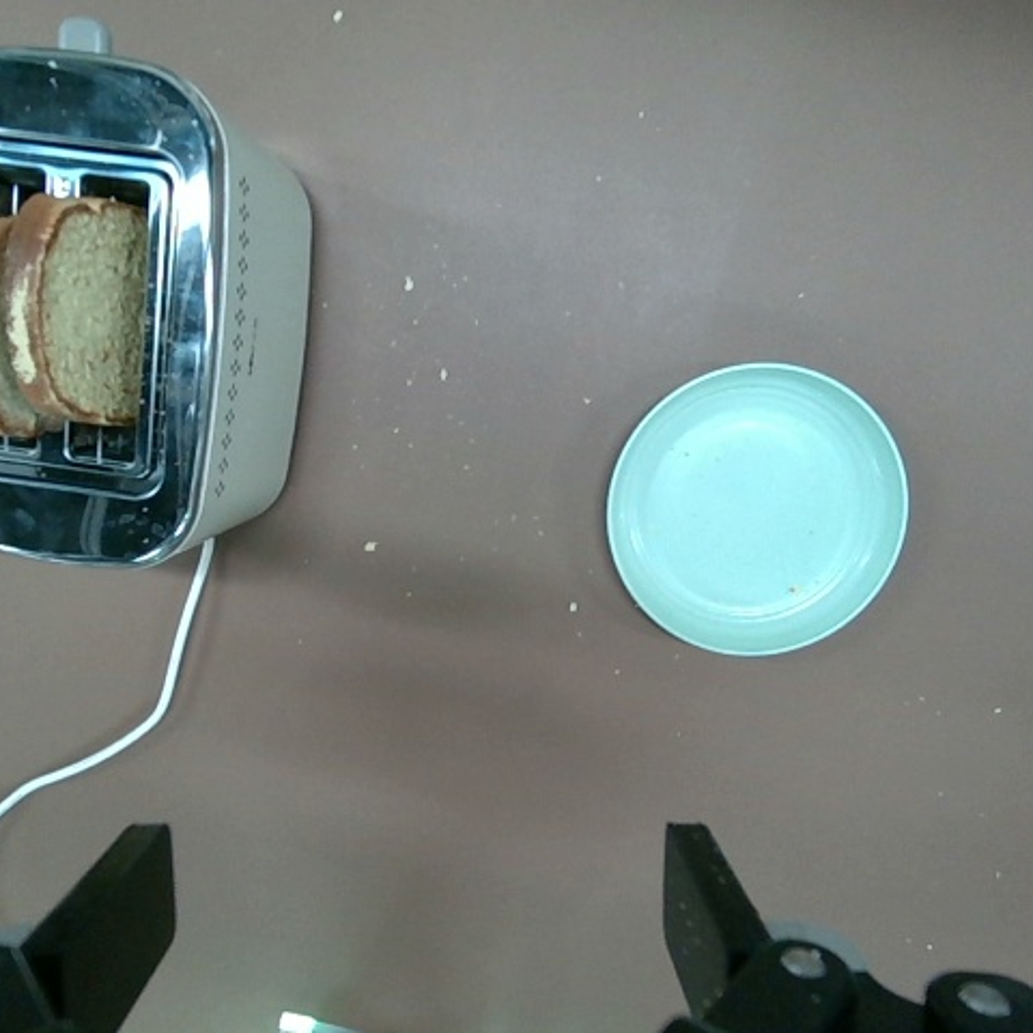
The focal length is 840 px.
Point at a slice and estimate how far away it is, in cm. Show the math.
Position in the image: (76, 248)
Edge pixels: (68, 419), (79, 199)
Span in the image = √((79 - 68)² + (419 - 199)²) = 220 px
True span ≈ 10.0 cm
Depth = focal length × true span / span in the image = 840 × 10.0 / 220 = 38.2 cm
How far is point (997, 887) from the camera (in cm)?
61.0
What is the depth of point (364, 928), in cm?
65.1
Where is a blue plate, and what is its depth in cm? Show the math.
Position in the image: (756, 506)
Edge pixels: (607, 510), (907, 510)
Span in the image = 907 - 607 = 300 px
True span ≈ 19.8 cm
Depth = focal length × true span / span in the image = 840 × 19.8 / 300 = 55.4 cm
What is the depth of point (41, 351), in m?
0.37
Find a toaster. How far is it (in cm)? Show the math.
Position in the image: (72, 119)
Edge pixels: (109, 565), (116, 57)
Span in the image = √((116 - 109)² + (565 - 57)²) = 508 px
True span ≈ 24.3 cm
Depth = focal length × true span / span in the image = 840 × 24.3 / 508 = 40.2 cm
